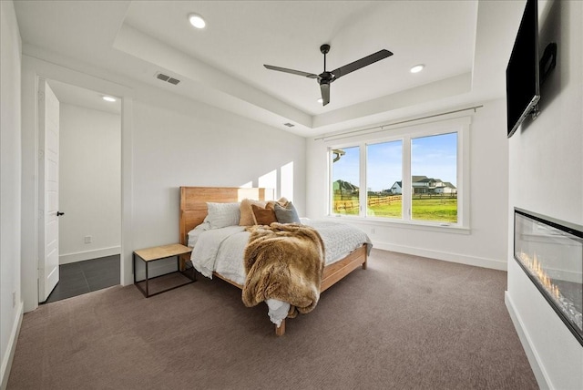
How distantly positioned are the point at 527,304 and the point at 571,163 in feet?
4.14

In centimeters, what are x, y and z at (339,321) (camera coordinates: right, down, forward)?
(43, 114, 208)

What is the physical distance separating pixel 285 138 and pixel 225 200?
2142 mm

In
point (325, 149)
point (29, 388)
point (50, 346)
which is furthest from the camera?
point (325, 149)

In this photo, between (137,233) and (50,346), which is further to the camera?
(137,233)

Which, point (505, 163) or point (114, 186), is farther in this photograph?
point (114, 186)

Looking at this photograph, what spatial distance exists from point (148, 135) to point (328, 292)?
3.02 meters

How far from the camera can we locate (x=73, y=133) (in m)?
3.61

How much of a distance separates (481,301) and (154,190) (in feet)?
13.4

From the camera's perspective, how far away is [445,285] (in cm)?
284

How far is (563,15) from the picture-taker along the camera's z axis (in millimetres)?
1156

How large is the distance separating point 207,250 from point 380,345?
1966mm

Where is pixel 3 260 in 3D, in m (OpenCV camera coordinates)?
(-1.82, 0.41, 1.46)

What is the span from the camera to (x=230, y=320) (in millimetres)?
2072

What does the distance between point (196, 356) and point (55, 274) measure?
94.6 inches

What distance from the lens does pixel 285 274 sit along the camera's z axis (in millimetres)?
1882

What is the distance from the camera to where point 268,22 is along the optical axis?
2266 mm

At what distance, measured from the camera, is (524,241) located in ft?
5.69

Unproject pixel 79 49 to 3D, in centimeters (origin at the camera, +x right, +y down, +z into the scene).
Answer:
(-213, -146, 232)

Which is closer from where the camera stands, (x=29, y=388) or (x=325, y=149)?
(x=29, y=388)

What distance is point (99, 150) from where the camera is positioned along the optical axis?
12.7ft

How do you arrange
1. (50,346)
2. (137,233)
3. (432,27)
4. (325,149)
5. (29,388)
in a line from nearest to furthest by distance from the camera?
(29,388) → (50,346) → (432,27) → (137,233) → (325,149)

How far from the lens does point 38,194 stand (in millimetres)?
2320
